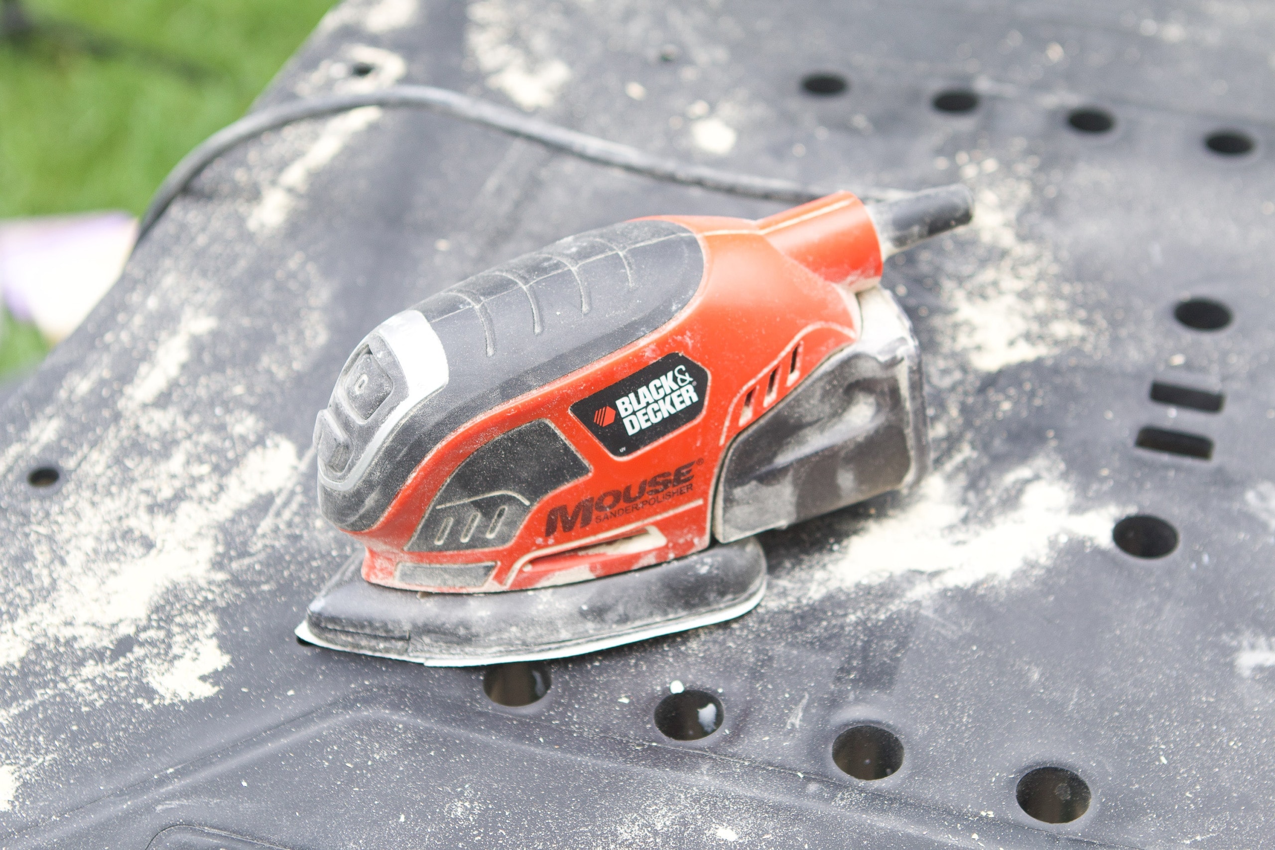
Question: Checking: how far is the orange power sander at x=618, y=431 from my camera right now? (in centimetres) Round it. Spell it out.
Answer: Fifty-six centimetres

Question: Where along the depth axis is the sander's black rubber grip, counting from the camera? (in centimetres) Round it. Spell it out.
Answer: Fifty-five centimetres

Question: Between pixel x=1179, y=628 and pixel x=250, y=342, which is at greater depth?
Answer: Pixel x=250, y=342

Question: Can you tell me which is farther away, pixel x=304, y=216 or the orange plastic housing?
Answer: Pixel x=304, y=216

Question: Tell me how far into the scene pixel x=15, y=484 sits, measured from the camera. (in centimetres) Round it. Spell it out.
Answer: Sixty-four centimetres

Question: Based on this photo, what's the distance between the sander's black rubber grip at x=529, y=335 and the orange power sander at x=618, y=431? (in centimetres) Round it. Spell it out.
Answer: Four centimetres

